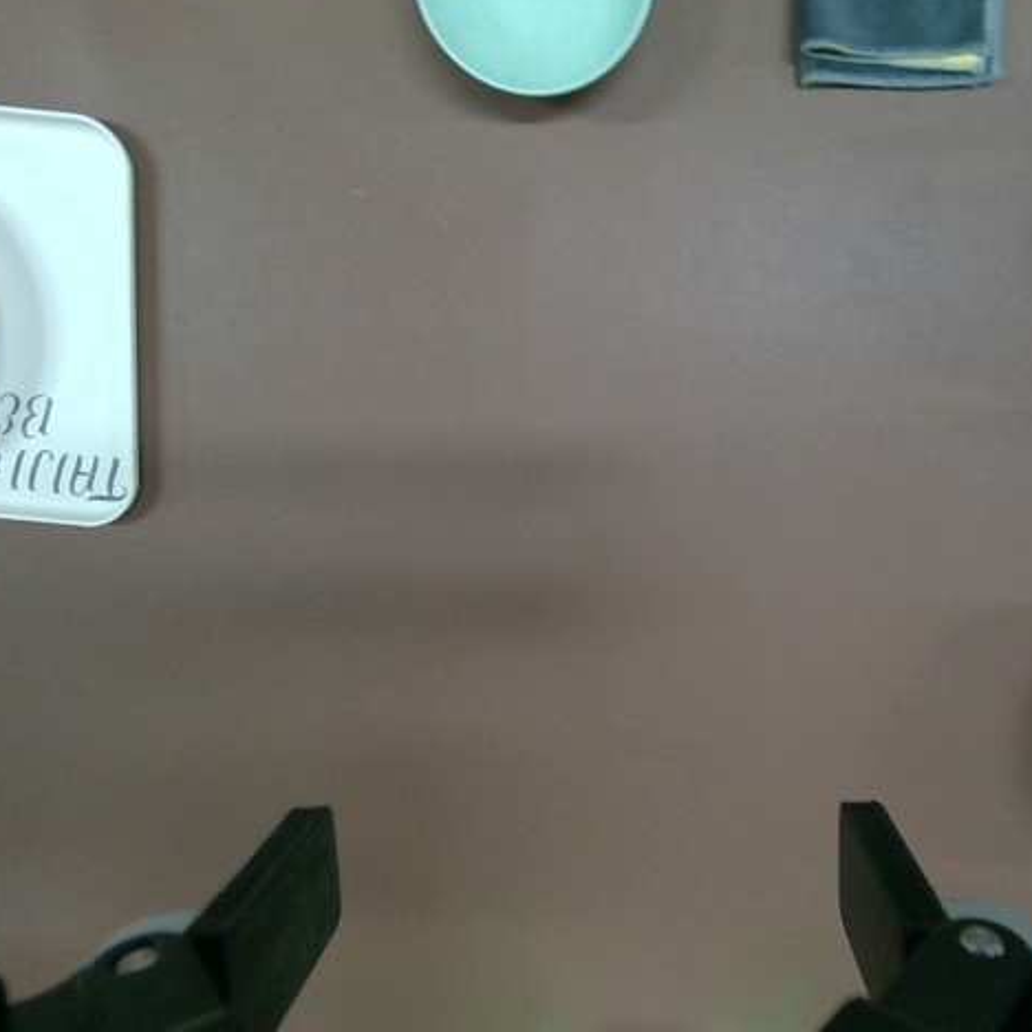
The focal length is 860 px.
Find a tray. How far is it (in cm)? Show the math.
Location: (36, 446)
Endpoints: (37, 111), (37, 521)
Size in pixels = 521 - 111 = 410 px
Actual size ≈ 26.8 cm
Depth = focal length * actual size / size in pixels = 860 * 26.8 / 410 = 56.2 cm
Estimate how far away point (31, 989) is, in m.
0.653
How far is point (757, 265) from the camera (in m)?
0.548
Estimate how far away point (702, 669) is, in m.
0.598
